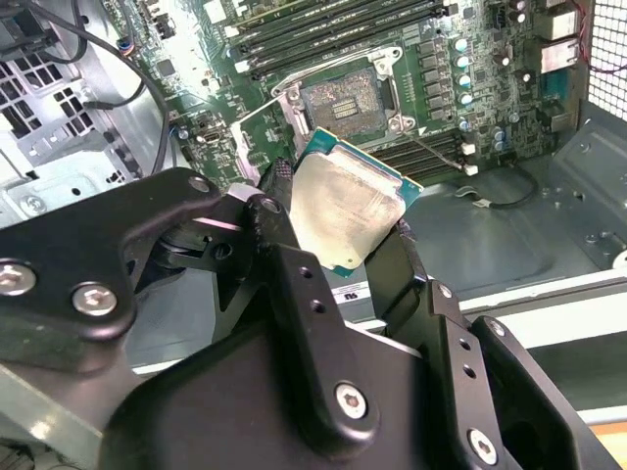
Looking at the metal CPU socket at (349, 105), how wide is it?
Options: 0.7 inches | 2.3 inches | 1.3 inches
2.3 inches
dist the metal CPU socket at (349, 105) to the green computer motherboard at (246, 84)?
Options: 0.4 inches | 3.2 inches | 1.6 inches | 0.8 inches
3.2 inches
